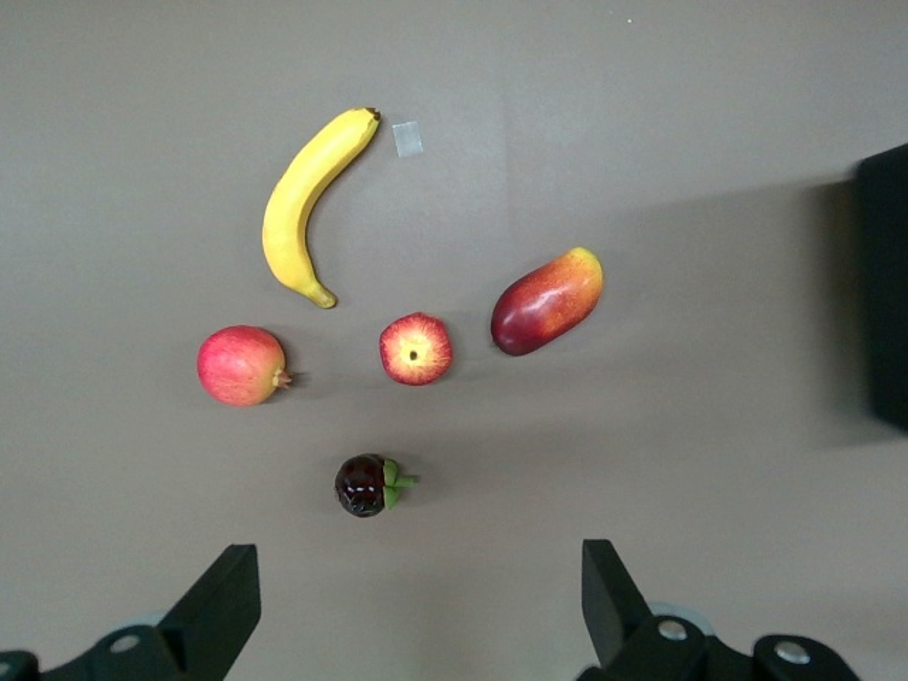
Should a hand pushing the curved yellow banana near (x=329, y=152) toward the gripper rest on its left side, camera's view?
yes
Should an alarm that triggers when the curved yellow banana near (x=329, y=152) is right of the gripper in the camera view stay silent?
yes
